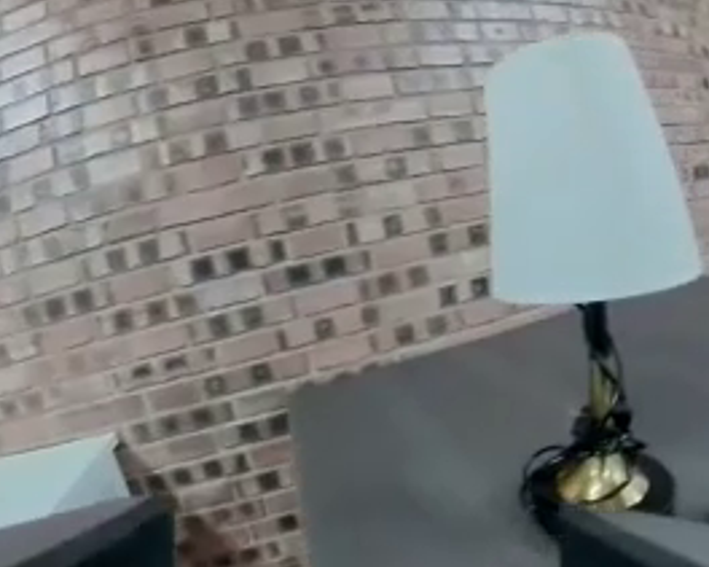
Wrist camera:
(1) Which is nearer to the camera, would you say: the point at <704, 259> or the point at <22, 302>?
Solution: point at <22, 302>
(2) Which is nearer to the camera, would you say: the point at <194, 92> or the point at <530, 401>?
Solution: point at <530, 401>
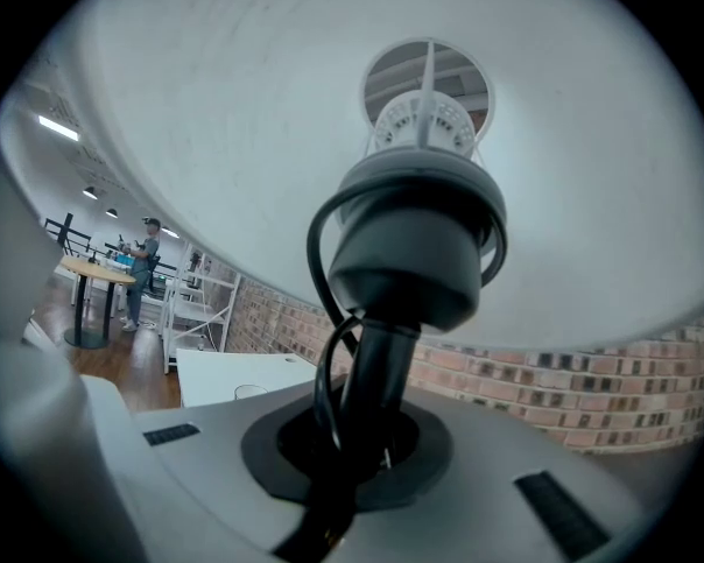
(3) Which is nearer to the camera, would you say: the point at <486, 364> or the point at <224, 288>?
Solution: point at <486, 364>
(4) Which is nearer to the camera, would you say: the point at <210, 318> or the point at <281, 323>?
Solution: point at <281, 323>
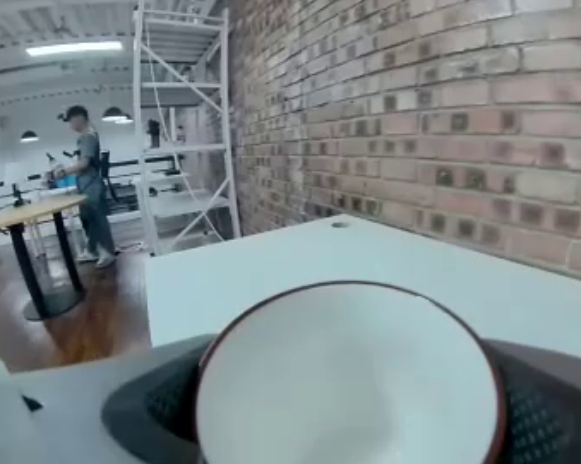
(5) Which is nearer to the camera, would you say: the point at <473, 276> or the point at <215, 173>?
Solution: point at <473, 276>
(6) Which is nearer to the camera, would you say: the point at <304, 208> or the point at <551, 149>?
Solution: point at <551, 149>
